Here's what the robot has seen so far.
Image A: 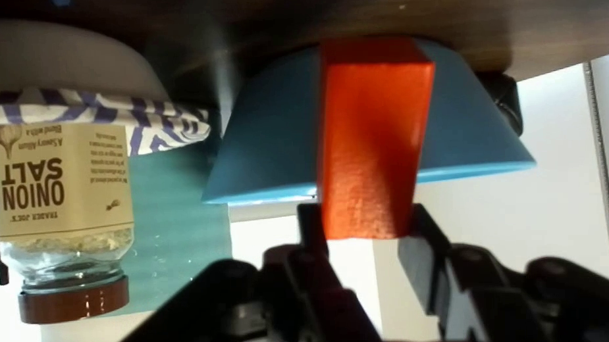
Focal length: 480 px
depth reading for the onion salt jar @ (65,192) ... 184 mm
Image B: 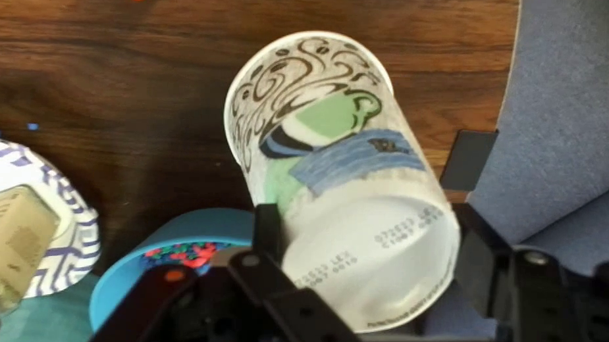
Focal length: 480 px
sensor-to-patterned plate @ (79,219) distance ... 312 mm
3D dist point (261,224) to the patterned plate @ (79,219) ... 214 mm
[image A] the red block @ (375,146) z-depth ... 147 mm
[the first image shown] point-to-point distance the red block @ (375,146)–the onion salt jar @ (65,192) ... 121 mm
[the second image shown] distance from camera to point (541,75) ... 1019 mm
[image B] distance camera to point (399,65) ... 297 mm
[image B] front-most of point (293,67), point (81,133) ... Point (293,67)
